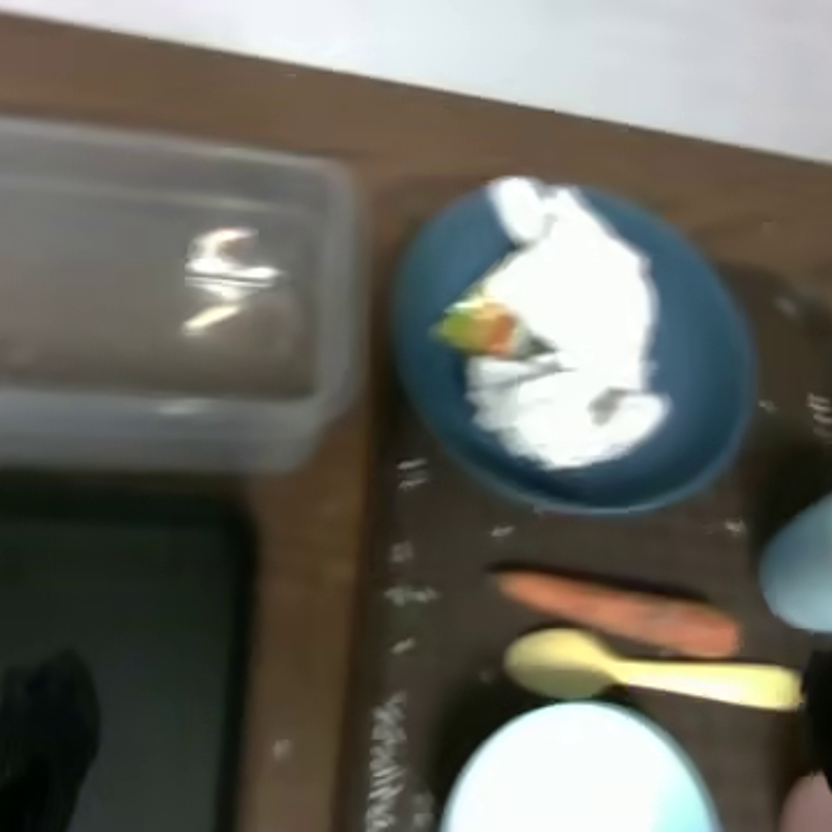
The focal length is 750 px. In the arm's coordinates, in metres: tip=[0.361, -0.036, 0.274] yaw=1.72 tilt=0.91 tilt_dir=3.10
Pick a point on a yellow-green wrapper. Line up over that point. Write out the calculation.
Yellow-green wrapper: at (479, 327)
Going straight down, the gripper lands at: (300, 738)
Gap right in the image ≈ 0.076 m
Gap up in the image ≈ 0.210 m
Image right, in the arm's axes = (cos(yaw), sin(yaw)) = (cos(1.72), sin(1.72)) = (-0.149, 0.989)
Image up, in the arm's axes = (-sin(yaw), cos(yaw)) = (-0.989, -0.149)
Move = gap right × image right + gap up × image up = 0.076 × (-0.149, 0.989) + 0.210 × (-0.989, -0.149) = (-0.219, 0.044) m
New position = tip + move = (0.361, -0.036) + (-0.219, 0.044) = (0.142, 0.008) m
Length of the move = √((-0.219)² + 0.044²) = 0.223 m
Lined up before moving (within 0.02 m)? 0.223 ≥ 0.02, so no
